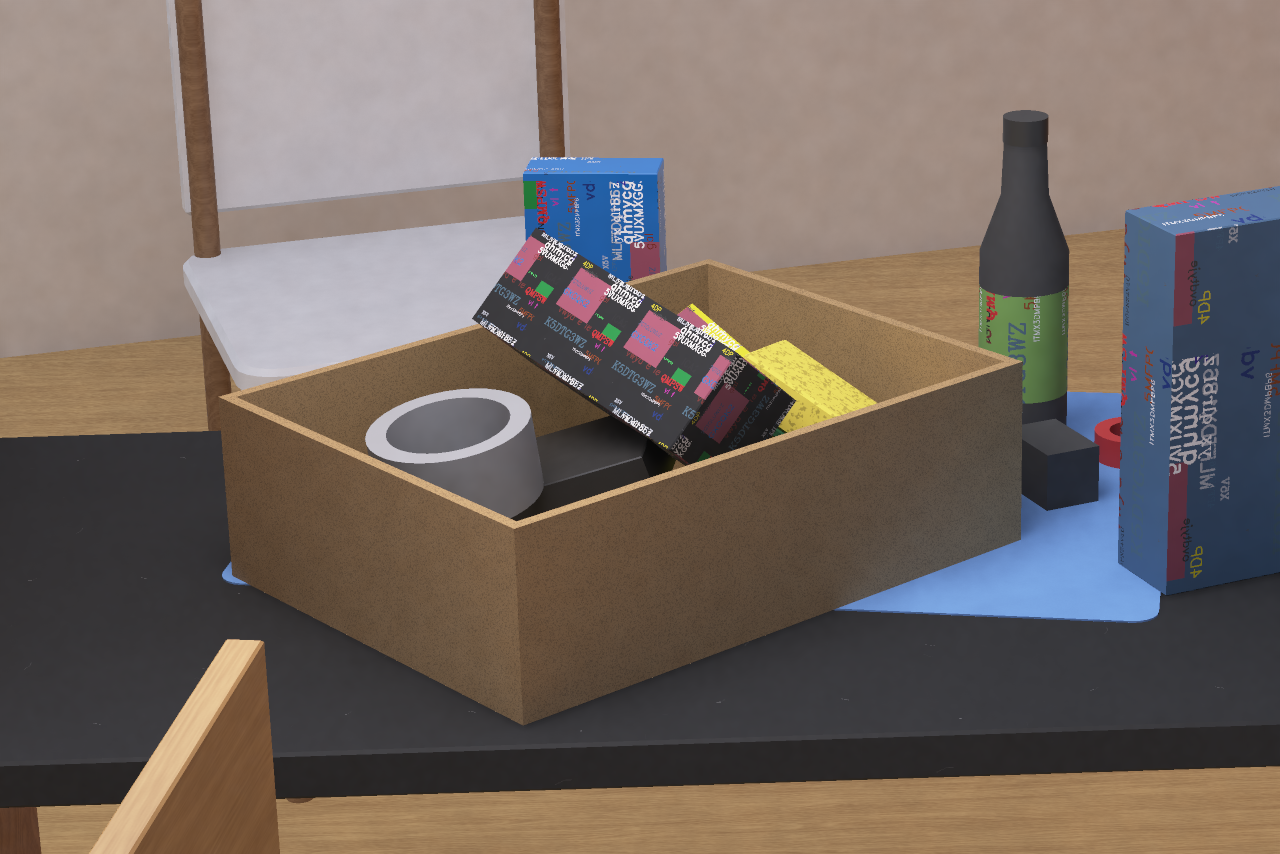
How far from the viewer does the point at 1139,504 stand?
204.8cm

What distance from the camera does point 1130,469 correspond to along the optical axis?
205.1 cm

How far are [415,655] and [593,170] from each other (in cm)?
48.8

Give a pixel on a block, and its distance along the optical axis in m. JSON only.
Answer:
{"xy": [1058, 465], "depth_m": 2.164}

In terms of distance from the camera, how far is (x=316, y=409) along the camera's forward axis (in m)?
2.110

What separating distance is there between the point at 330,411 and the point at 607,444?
0.615ft

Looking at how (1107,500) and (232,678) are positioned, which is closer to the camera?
(232,678)

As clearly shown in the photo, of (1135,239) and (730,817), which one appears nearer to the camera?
(1135,239)

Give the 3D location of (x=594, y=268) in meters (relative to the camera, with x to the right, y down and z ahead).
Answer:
(-0.028, -0.098, 2.079)

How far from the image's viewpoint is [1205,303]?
6.495ft

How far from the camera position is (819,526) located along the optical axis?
2.006 m

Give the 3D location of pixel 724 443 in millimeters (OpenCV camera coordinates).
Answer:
(51, 10, 2015)

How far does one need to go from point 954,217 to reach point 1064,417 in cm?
276.3

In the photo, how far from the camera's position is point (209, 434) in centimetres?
235.7

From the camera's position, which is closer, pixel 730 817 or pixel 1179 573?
pixel 1179 573

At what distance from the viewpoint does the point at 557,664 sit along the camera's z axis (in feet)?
6.223

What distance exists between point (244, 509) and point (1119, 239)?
313.5 centimetres

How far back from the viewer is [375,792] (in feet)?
6.163
